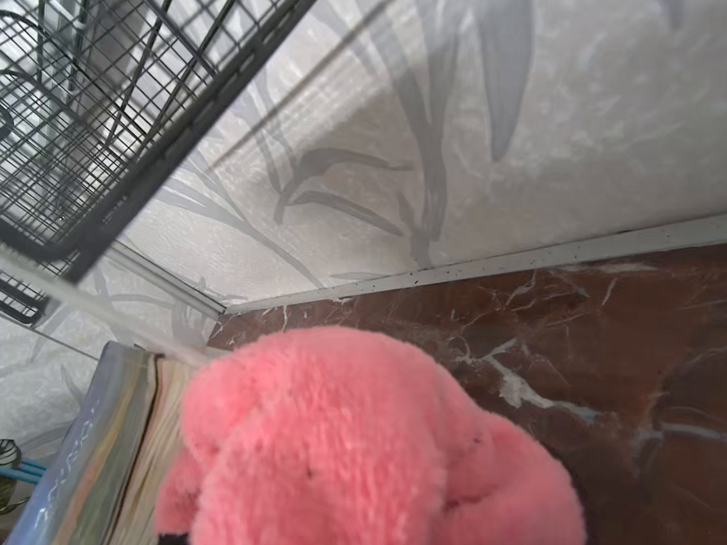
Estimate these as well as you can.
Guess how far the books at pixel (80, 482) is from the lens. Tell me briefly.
The books at pixel (80, 482) sits about 16.5cm away.
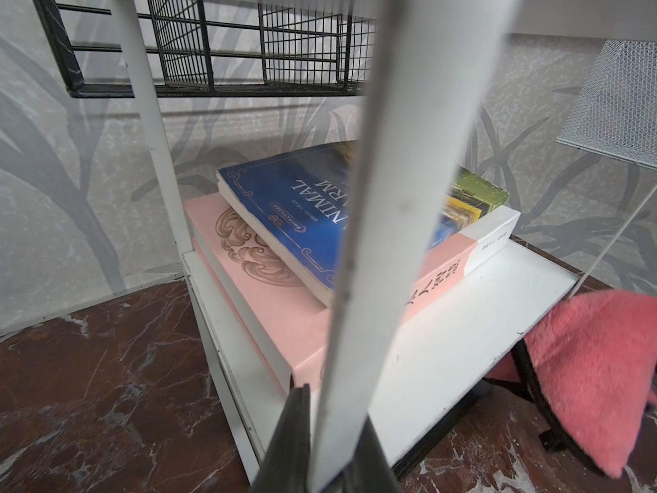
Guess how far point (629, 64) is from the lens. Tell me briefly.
Point (629, 64) sits about 47.8cm away.
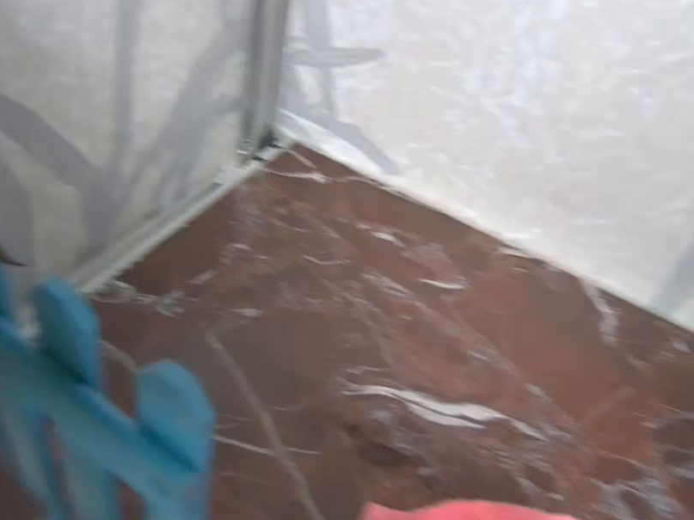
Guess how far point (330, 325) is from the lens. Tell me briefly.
Point (330, 325) sits about 38.4cm away.
